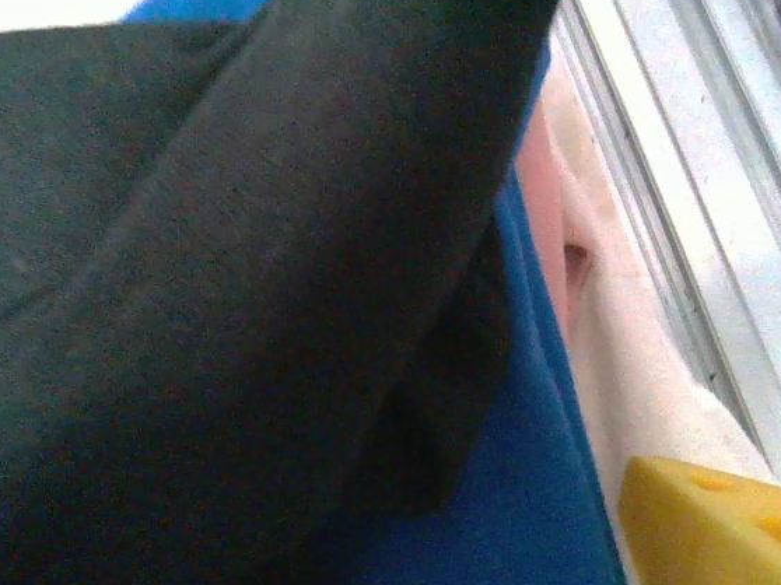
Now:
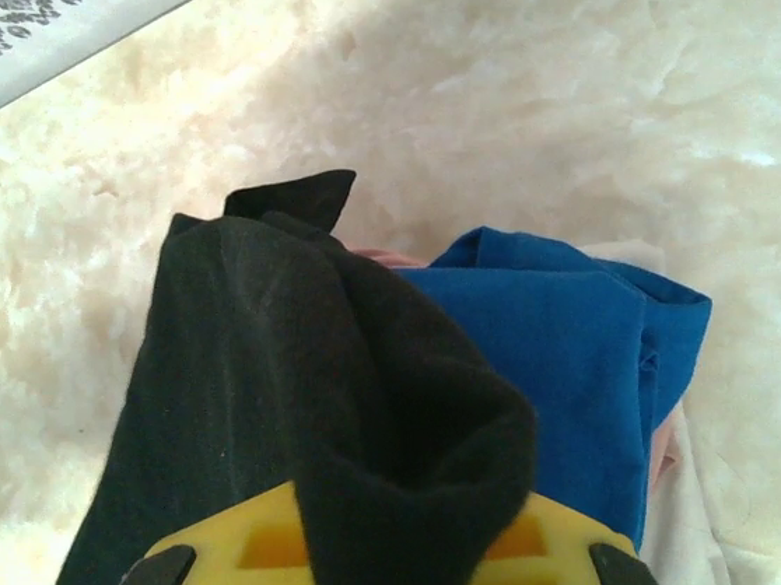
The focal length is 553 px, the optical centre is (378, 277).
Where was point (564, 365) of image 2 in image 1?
out of view
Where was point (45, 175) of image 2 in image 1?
out of view
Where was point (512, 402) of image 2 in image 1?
on the gripper
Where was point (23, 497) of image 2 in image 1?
out of view
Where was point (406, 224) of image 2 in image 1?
out of view
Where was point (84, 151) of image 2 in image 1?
out of view
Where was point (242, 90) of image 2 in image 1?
out of view
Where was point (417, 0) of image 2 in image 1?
out of view
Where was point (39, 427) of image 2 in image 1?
out of view
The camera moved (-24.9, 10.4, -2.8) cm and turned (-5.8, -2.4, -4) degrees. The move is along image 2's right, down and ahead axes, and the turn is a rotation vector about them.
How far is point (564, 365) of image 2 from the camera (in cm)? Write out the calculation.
Same point in image 1: out of view, so can't triangulate
Depth by eye ≈ 17.0 cm
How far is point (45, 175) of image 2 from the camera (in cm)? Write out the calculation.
Same point in image 1: out of view, so can't triangulate
Depth by eye ≈ 46.1 cm
